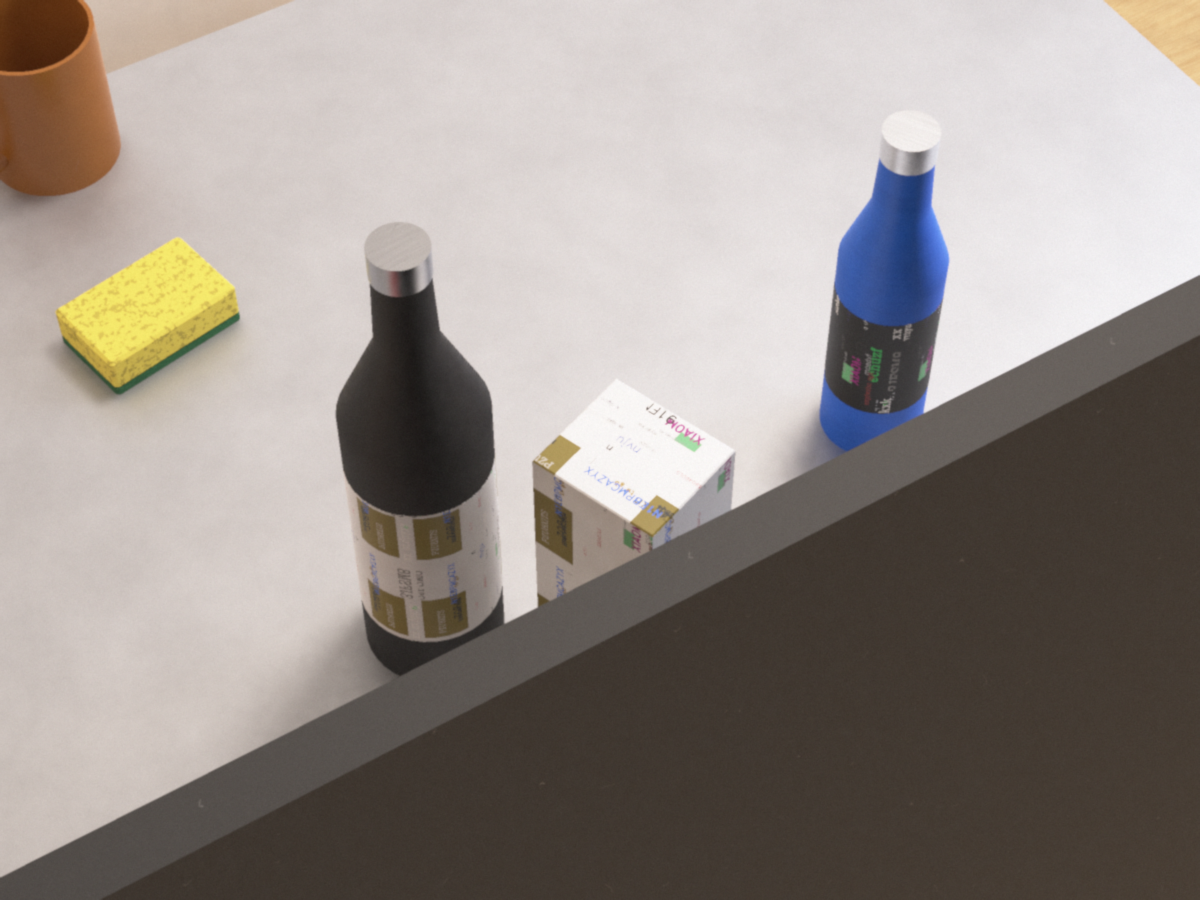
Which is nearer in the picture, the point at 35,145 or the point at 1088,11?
the point at 35,145

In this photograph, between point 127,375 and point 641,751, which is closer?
point 641,751

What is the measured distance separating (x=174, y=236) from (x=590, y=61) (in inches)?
11.97

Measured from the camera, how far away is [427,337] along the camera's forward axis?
3.543 feet

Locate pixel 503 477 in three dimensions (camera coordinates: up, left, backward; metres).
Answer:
(-0.016, 0.055, -1.347)

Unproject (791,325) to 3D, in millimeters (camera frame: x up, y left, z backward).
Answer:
(75, -116, -1418)

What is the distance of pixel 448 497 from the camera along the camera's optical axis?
113.7 cm

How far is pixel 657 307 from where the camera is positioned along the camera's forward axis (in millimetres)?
1427

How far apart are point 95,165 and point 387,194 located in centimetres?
18.5

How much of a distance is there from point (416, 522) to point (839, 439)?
1.022 ft

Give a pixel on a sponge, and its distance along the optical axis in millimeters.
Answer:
(148, 315), 1385 millimeters

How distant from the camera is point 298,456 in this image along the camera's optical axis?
4.450 ft

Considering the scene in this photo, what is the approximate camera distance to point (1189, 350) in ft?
2.457

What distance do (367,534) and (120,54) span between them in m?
0.778

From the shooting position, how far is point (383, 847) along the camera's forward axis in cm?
68.8

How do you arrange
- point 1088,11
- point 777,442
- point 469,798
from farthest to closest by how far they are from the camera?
1. point 1088,11
2. point 777,442
3. point 469,798

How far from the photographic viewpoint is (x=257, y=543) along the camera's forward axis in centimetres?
131.8

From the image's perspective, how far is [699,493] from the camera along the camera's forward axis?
1.122 meters
